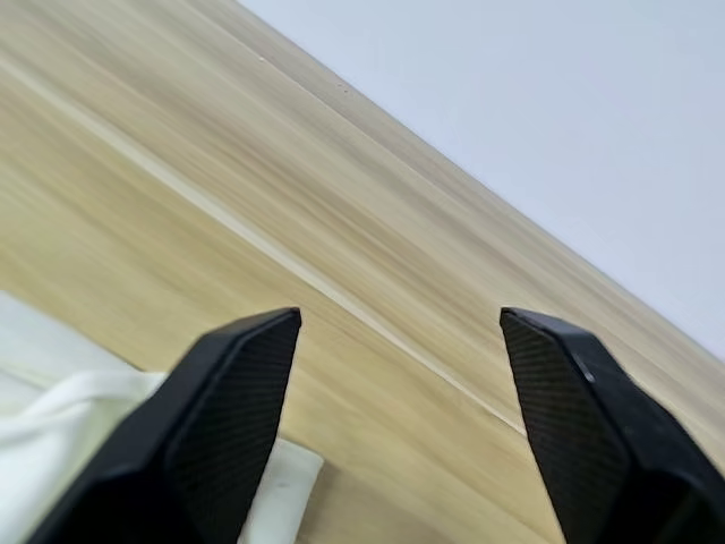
Give me the range from the camera to the spot at (x=581, y=194).
Options: 392 millimeters | 659 millimeters
Answer: 392 millimeters
How far do you reckon the spot at (x=455, y=150) is from the spot at (x=486, y=150)?
Options: 34 millimeters | 62 millimeters
Answer: 34 millimeters
Can you tell me which is farther away, the spot at (x=486, y=150) or the spot at (x=266, y=319)?
Options: the spot at (x=486, y=150) | the spot at (x=266, y=319)
Answer: the spot at (x=486, y=150)
What's the camera depth reading for the spot at (x=300, y=79)?
Options: 203 millimeters | 376 millimeters
Answer: 376 millimeters
How far back from the lens is the spot at (x=455, y=150)?
Options: 196 millimeters | 407 millimeters
Answer: 407 millimeters
